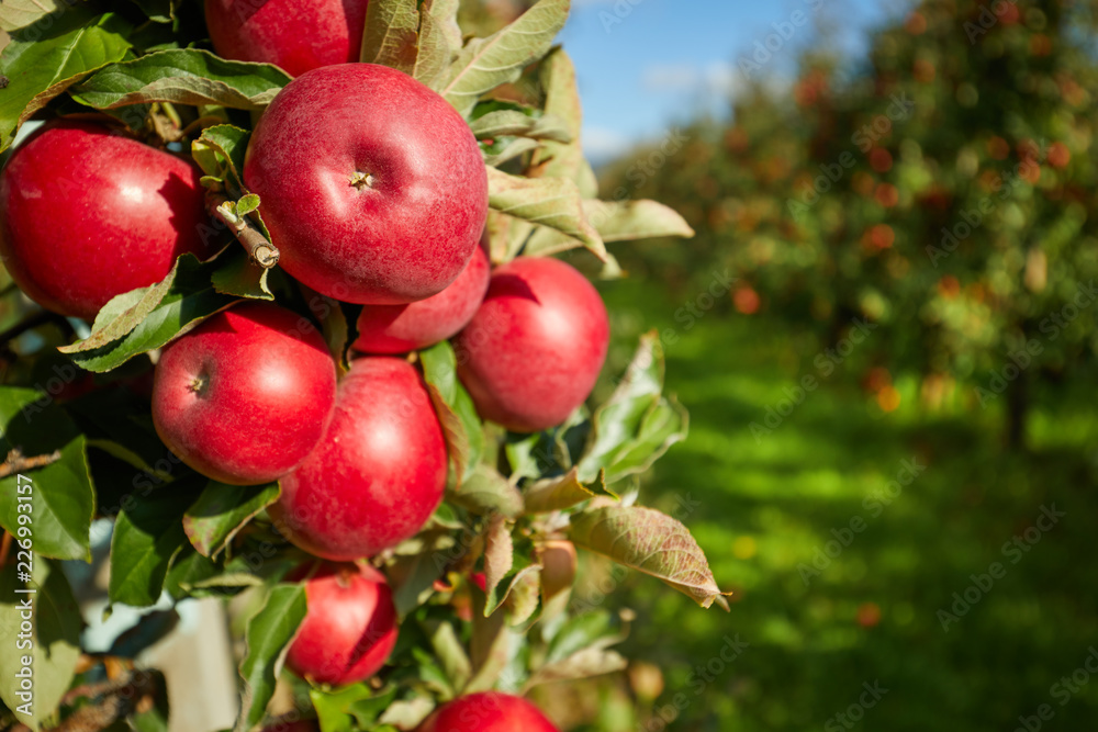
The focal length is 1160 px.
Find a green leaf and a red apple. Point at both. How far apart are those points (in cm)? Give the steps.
Green leaf: pixel (183, 81), depth ≈ 37.1 cm
Red apple: pixel (369, 184), depth ≈ 36.9 cm
Offset across the image ≈ 6.8 cm
Depth offset = 37.1 − 36.9 = 0.2 cm
Total distance = √(offset across the image² + depth offset²) = √(6.8² + 0.2²) = 6.8 cm
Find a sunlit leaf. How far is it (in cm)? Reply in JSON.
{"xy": [649, 548], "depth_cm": 41.6}
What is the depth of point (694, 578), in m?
0.405
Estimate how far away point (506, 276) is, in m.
0.485
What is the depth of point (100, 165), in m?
0.388
